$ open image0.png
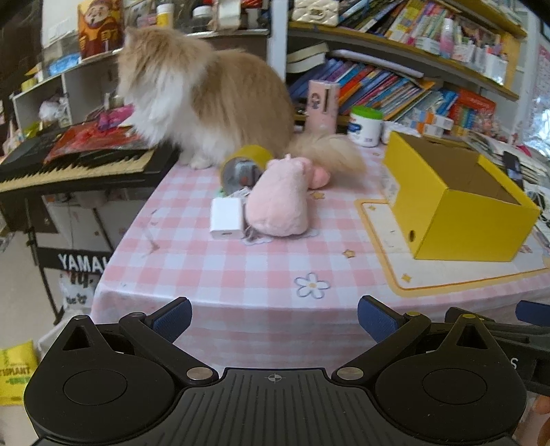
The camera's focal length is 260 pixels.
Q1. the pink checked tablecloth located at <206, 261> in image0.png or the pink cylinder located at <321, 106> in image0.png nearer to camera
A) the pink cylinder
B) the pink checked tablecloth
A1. B

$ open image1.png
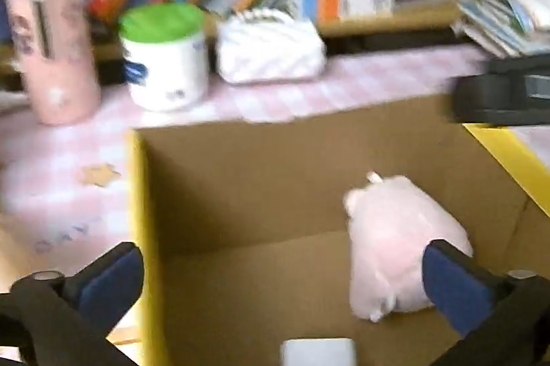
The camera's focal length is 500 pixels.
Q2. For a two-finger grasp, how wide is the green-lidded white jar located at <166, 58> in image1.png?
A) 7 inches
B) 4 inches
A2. B

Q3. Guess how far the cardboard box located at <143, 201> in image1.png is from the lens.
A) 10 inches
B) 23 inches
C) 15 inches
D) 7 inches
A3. A

